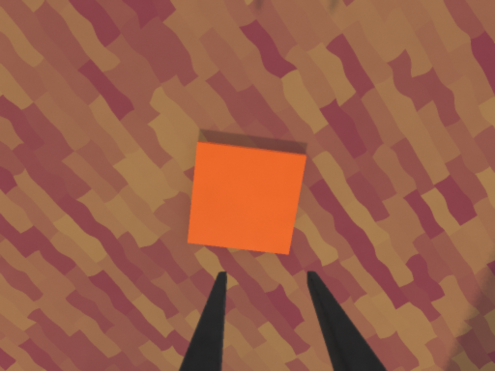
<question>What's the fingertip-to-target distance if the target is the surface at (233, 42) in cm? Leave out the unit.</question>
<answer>11.4</answer>
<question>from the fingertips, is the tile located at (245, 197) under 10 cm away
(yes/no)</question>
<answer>Yes</answer>
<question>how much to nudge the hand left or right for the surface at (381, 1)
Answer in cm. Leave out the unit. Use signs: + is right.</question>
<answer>5.7</answer>
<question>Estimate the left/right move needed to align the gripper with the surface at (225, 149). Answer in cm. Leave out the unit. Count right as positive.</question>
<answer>-1.7</answer>
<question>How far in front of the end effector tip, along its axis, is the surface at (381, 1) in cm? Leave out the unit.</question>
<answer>6.9</answer>
